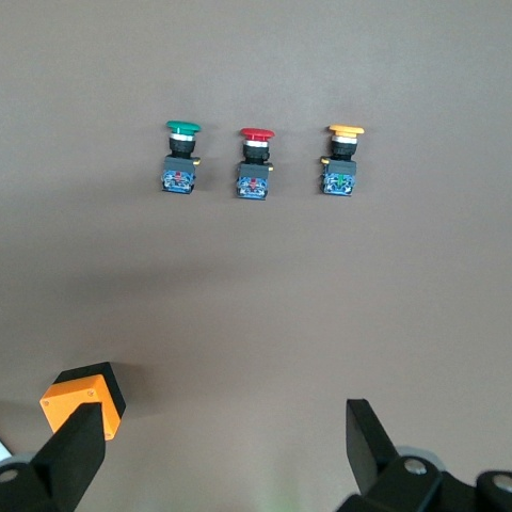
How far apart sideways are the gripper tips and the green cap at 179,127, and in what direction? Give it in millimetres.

Roughly 65 millimetres to the left for the green cap at 179,127.

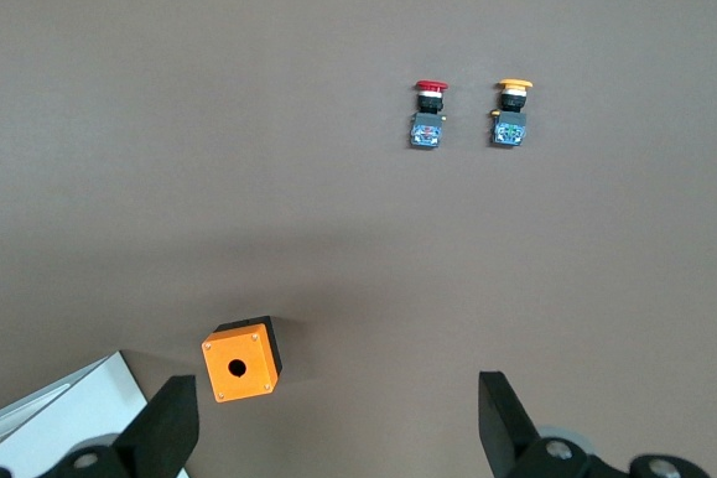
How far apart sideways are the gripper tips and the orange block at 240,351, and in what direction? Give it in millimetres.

Roughly 140 millimetres to the left for the orange block at 240,351.

